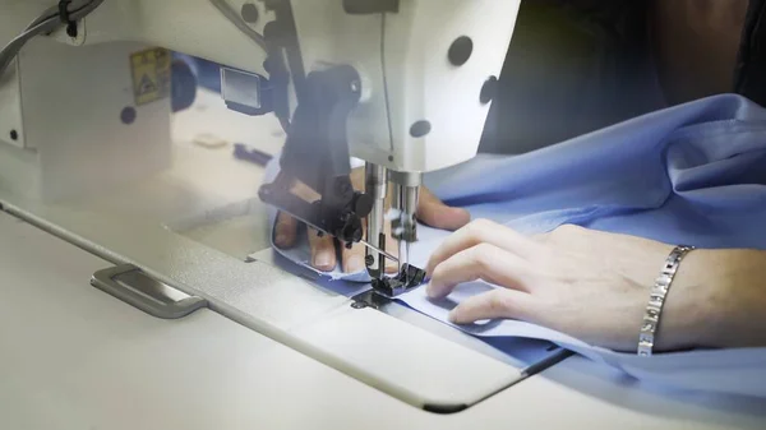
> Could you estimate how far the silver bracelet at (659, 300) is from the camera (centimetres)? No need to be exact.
79 centimetres.
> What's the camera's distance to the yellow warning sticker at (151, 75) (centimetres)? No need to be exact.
104 centimetres.
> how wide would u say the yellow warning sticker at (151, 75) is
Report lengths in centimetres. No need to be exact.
3 centimetres.
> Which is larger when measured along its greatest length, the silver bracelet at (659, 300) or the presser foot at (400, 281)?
The silver bracelet.
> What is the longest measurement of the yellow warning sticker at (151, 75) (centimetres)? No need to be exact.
4 centimetres.
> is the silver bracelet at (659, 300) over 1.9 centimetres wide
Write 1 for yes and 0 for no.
0
